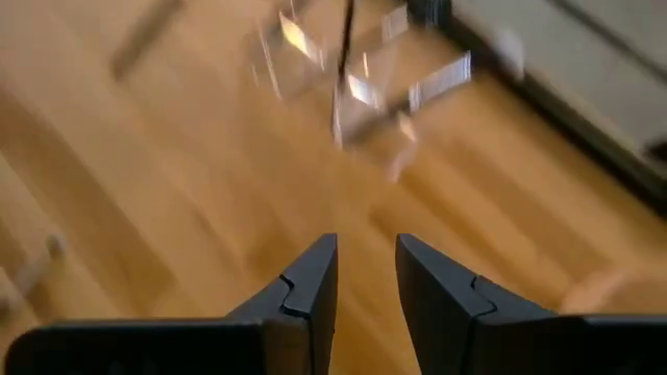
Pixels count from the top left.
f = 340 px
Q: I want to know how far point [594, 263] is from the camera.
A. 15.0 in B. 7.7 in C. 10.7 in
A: C
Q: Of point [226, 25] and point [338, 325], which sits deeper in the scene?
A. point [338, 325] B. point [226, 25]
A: B
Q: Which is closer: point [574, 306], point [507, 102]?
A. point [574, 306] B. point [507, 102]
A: A
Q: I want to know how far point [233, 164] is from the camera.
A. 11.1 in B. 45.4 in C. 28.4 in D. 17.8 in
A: A
